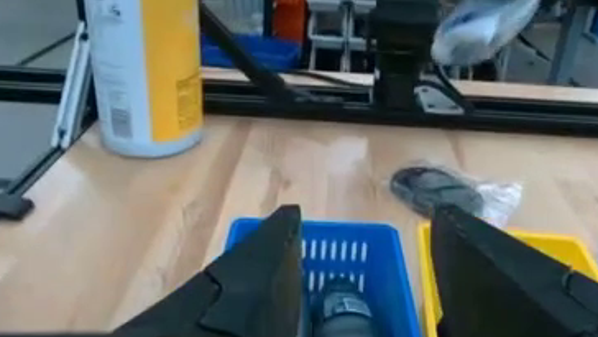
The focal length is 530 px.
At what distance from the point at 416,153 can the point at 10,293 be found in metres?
0.405

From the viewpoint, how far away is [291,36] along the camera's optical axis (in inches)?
102.63

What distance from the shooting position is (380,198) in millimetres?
504

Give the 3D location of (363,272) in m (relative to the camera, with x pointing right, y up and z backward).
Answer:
(0.046, -0.071, -0.375)

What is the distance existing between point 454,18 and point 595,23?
4.506m

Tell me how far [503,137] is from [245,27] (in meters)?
2.373

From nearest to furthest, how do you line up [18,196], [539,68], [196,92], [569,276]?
[569,276]
[18,196]
[196,92]
[539,68]

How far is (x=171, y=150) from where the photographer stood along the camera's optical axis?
1.828 ft

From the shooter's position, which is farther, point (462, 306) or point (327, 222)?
point (327, 222)

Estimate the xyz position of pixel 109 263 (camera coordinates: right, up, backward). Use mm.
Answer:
(-143, -71, -411)

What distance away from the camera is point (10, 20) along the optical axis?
12.251 feet

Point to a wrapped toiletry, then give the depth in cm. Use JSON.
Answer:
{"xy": [495, 15], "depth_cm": 20.0}

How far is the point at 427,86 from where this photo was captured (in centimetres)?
68.1

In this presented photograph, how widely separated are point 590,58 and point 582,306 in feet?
13.784

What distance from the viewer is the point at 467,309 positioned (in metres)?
0.088

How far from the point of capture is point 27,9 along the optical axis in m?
4.013

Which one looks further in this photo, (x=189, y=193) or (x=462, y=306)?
(x=189, y=193)

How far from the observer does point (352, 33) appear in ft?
7.255
